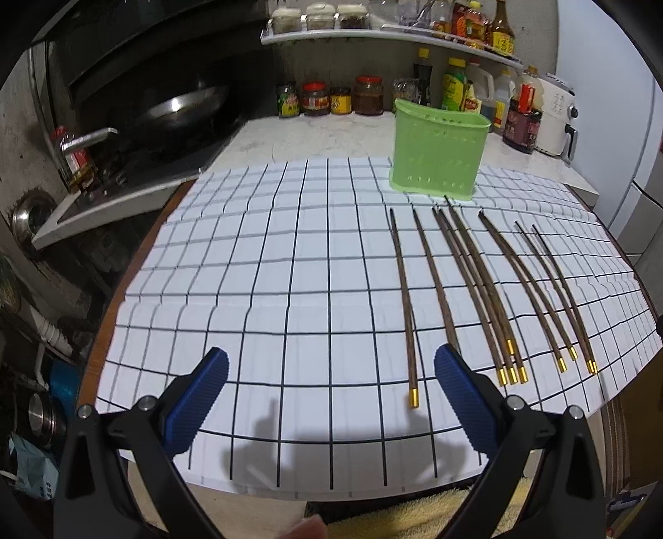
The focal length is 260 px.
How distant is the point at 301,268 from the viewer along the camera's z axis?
0.28 metres

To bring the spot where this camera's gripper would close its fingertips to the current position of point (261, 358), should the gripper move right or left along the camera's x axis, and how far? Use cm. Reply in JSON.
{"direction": "left", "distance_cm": 6.1}

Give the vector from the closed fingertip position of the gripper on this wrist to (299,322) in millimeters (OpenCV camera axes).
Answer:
(-29, 5, 103)

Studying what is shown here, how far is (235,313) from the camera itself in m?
0.24

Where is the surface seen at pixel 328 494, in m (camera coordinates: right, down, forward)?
(-0.002, 0.158, 0.138)

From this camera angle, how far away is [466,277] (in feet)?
0.84

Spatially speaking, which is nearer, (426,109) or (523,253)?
(523,253)

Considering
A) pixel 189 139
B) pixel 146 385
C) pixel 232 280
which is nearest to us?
pixel 146 385

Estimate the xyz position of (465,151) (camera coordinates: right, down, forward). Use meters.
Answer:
(0.195, -0.185, 0.299)

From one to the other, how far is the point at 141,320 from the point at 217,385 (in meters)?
0.22

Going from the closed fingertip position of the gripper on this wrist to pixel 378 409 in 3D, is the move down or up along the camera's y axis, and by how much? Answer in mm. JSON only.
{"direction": "down", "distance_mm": 69}

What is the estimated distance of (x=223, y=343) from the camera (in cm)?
22.0

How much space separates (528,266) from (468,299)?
12.7 centimetres

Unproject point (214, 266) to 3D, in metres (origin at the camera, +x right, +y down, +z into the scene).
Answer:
(-0.140, -0.015, 0.286)

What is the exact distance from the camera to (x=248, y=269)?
280 millimetres

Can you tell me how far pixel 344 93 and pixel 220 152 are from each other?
0.42 metres

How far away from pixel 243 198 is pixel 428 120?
0.982 ft

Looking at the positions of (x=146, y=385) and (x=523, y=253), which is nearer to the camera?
(x=146, y=385)

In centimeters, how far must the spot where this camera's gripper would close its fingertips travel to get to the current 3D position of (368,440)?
9.9

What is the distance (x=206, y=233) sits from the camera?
32.7cm

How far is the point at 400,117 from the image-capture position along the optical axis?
0.958 feet

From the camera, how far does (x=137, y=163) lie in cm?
60.6

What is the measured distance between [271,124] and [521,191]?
0.70m

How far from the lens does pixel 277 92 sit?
63.3 centimetres

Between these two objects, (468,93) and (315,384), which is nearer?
(315,384)

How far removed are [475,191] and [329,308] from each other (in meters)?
0.35

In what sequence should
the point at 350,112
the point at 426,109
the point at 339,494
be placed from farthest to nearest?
the point at 350,112 → the point at 426,109 → the point at 339,494
